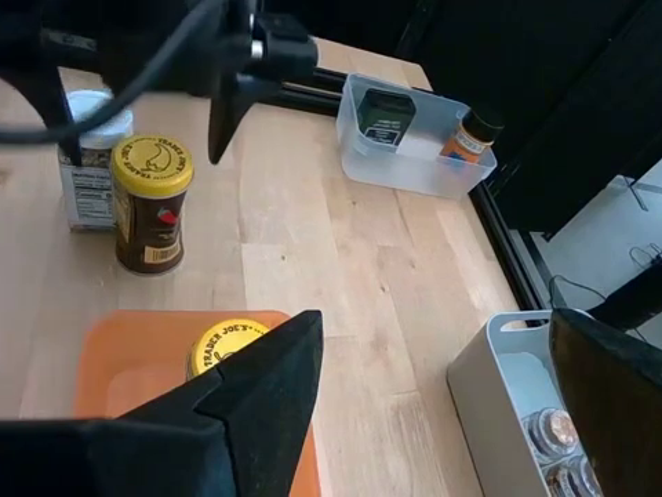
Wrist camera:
Operator: Is the yellow-lidded jar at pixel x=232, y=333's center x pixel coordinate less than the dark lid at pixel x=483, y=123's?
Robot: yes
Operator: If x-coordinates increased from the right edge toward the left edge, would the dark lid have a lower x-coordinate than the yellow-lidded jar?
Robot: yes
Operator: Would a depth camera at this viewpoint give the yellow-lidded jar a lesser depth reading than the dark lid?
Robot: yes
Operator: Scanning the photo from top to bottom, do you reach the yellow-lidded jar after the dark lid?
Robot: yes
Operator: If paint floods the photo upward from the bottom, does the dark lid stay clear of it longer than the yellow-lidded jar?
Robot: yes
Operator: A helper must lay a rope straight from the camera to one object. Which requires the longest rope, the dark lid or the yellow-lidded jar?
Robot: the dark lid
